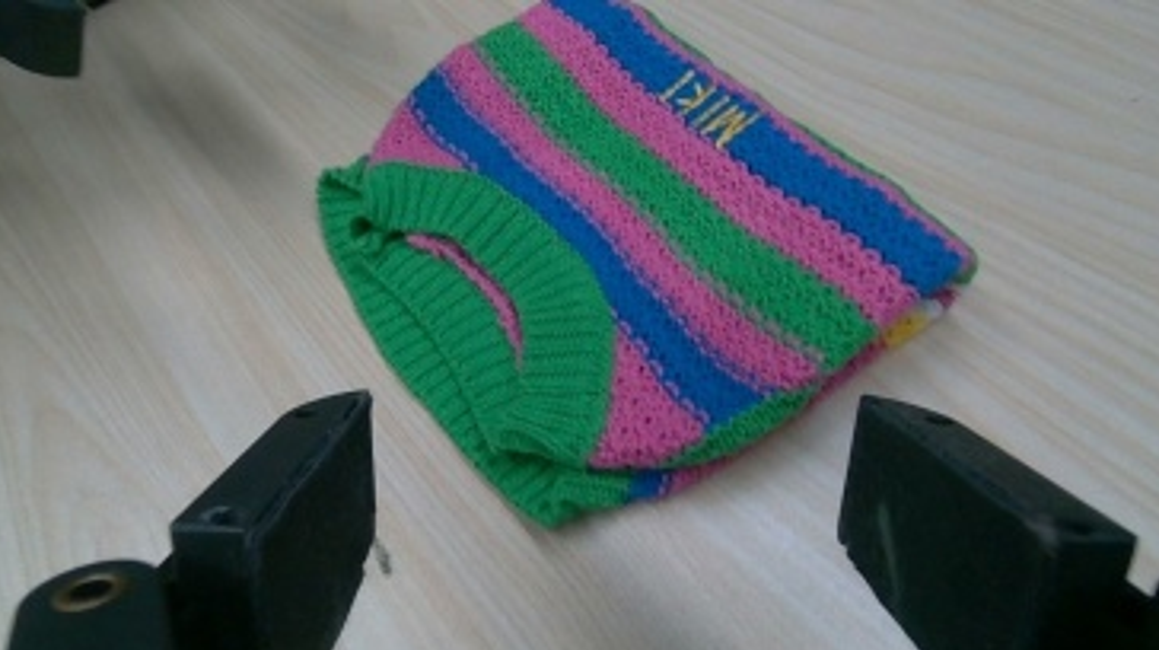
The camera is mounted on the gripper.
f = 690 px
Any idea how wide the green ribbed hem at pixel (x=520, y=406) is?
about 5.9 centimetres
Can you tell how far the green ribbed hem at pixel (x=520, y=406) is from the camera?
about 17.3 centimetres
